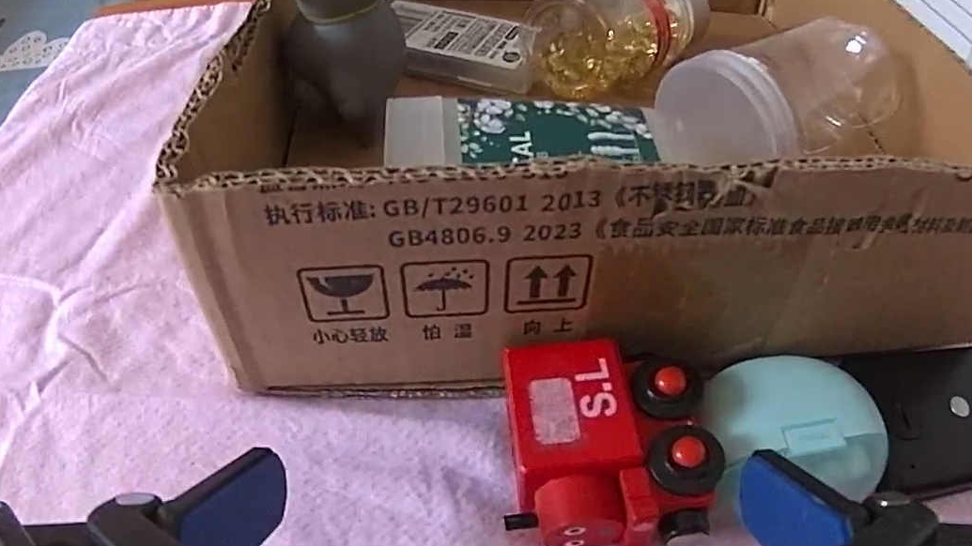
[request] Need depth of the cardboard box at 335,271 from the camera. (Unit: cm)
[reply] 15 cm or so.
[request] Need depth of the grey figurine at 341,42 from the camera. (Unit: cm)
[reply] 21 cm or so.
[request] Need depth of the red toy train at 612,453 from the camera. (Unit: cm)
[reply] 16 cm or so.
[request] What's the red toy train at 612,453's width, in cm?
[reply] About 5 cm, judging by the image.
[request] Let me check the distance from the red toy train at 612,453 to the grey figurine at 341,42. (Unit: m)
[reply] 0.15 m or so.
